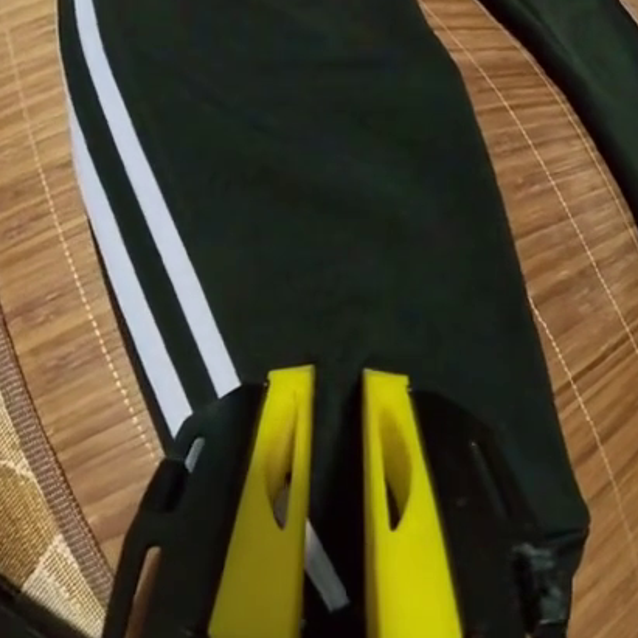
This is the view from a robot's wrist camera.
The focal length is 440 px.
<question>closer to camera: point (185, 36) or point (494, 62)?</question>
<answer>That's point (185, 36).</answer>
<question>Estimate, in the real 3D scene, the distance from point (38, 433) to point (163, 145).</question>
<answer>The distance is about 0.155 m.</answer>
<question>What's the range from the camera to point (38, 433)?</question>
<answer>Close to 0.174 m.</answer>
<question>Estimate the camera's range to point (163, 145).</question>
<answer>Looks like 0.214 m.</answer>
<question>Is point (617, 488) or point (115, 350) the nearer one?</question>
<answer>Point (115, 350) sits closer.</answer>
<question>Please give distance of point (115, 134) from point (115, 350).</question>
<answer>Estimated: 0.116 m.</answer>
<question>What distance separates point (115, 134) from the camera?</question>
<answer>Close to 0.213 m.</answer>
